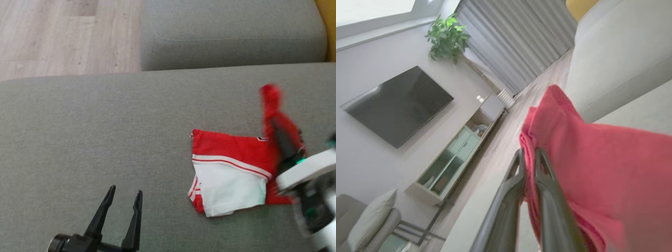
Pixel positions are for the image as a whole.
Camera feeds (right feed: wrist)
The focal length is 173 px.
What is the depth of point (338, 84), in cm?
185.1
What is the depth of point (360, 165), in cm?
171.5
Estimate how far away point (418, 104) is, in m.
2.340
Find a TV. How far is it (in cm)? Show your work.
Pixel: (397, 105)
Edge pixels: (380, 84), (420, 129)
Span in pixels = sqrt((420 - 380)^2 + (129 - 84)^2) = 60 px
Real span ≈ 73.0 cm
Depth = focal length * real span / span in pixels = 173 * 73.0 / 60 = 210.5 cm
